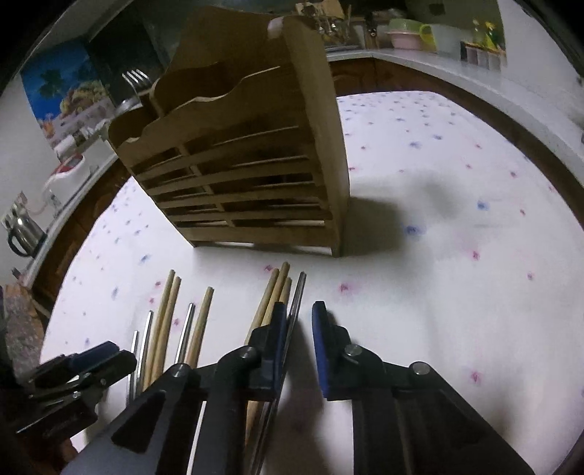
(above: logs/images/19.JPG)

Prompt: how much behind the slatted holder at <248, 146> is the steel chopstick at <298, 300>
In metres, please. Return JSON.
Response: {"answer_m": 0.039}

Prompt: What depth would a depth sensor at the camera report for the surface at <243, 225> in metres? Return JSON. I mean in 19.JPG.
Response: {"answer_m": 0.148}

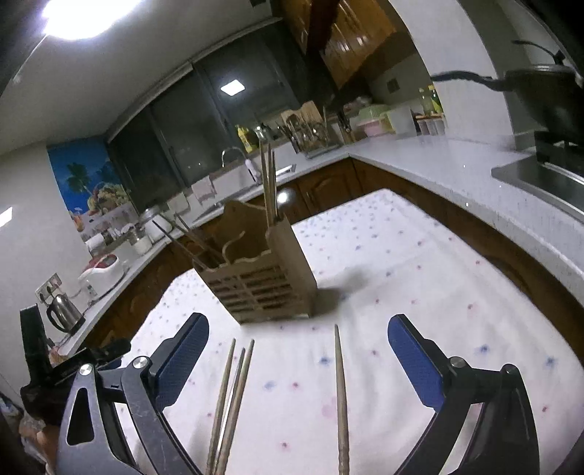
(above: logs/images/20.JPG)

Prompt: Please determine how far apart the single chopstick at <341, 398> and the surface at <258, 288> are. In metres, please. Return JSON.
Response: {"answer_m": 0.178}

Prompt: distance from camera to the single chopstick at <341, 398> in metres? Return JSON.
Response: {"answer_m": 0.183}

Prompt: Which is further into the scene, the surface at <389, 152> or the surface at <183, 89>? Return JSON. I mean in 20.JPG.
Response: {"answer": "surface at <183, 89>"}

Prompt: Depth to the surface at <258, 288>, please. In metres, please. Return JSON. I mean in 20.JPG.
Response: {"answer_m": 0.300}

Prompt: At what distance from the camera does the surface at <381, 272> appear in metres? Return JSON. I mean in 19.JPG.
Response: {"answer_m": 0.128}

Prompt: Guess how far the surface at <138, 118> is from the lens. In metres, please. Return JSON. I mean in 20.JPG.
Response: {"answer_m": 1.626}

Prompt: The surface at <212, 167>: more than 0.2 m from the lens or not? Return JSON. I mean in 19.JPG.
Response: {"answer": false}

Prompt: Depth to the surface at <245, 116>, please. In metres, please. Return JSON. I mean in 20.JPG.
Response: {"answer_m": 1.697}

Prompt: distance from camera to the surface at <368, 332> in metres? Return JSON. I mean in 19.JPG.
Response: {"answer_m": 0.110}

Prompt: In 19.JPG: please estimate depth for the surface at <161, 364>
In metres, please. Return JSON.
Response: {"answer_m": 0.126}

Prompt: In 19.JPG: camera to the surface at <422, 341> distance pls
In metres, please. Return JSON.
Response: {"answer_m": 0.096}

